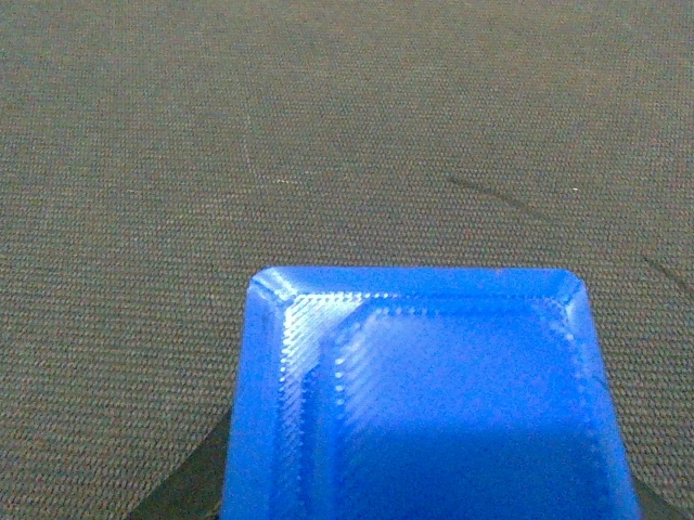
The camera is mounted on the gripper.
Of point (555, 177) and point (65, 304), the shallower in depth is point (65, 304).
In the comparison between point (400, 106) and point (60, 248), the closer to the camera is point (60, 248).
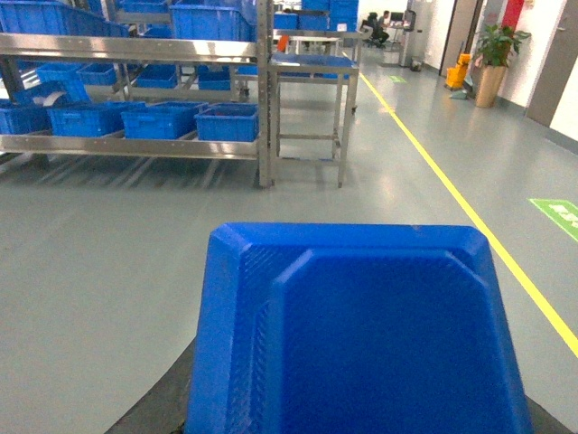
Of point (440, 316) and point (75, 29), the shallower in depth is point (440, 316).
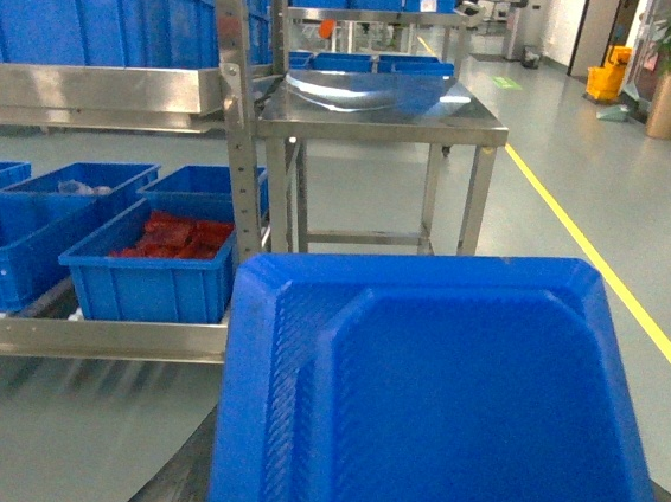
Of point (282, 201) and point (147, 45), the shallower in depth is point (147, 45).
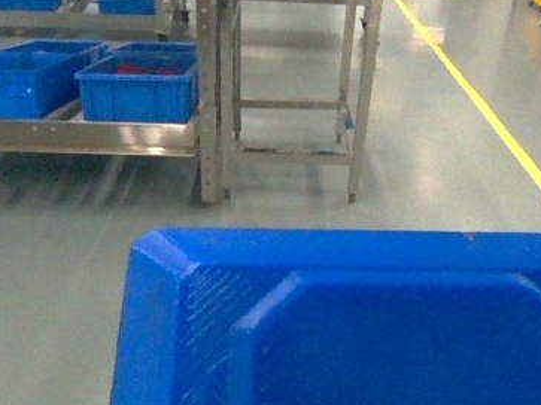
Of point (179, 97) and point (190, 320), the shallower in depth is point (190, 320).
